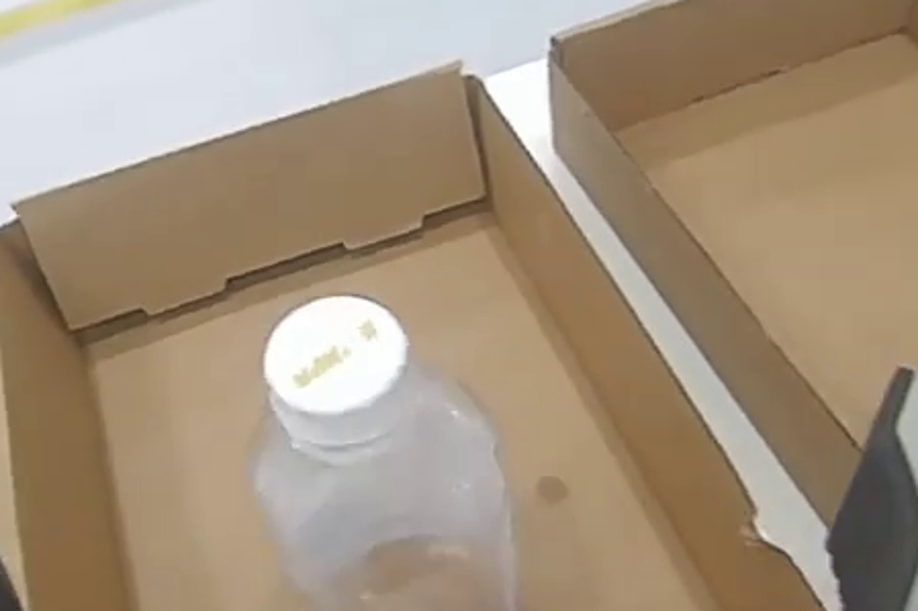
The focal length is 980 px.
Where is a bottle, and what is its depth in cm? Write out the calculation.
Pixel: (377, 462)
Opposite edges: (281, 554), (501, 471)
Apparent span = √((501 - 281)² + (554 - 471)²) = 235 px
True span ≈ 5.6 cm
Depth = focal length · true span / apparent span = 980 · 5.6 / 235 = 23.4 cm
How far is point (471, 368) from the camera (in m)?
0.413
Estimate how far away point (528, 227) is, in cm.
41.8
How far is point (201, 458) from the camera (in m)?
0.404
